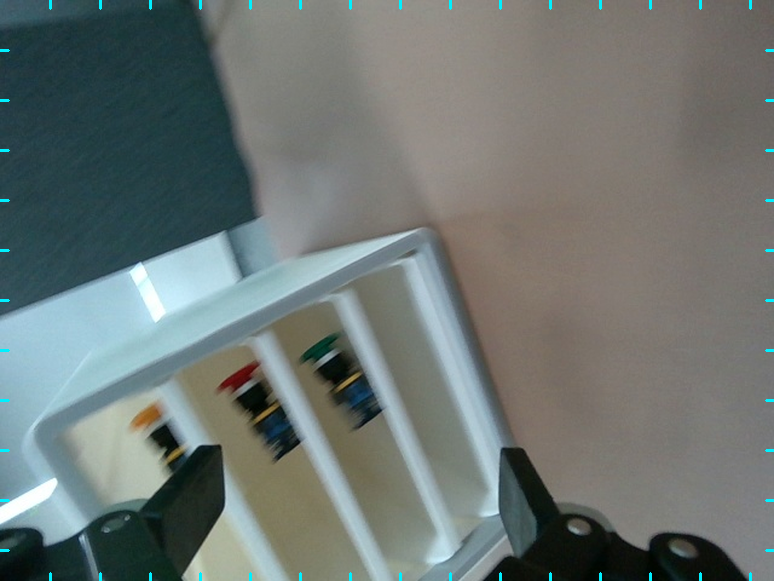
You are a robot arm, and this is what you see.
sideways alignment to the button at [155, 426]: Left 16 cm
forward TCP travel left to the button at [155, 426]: 17 cm
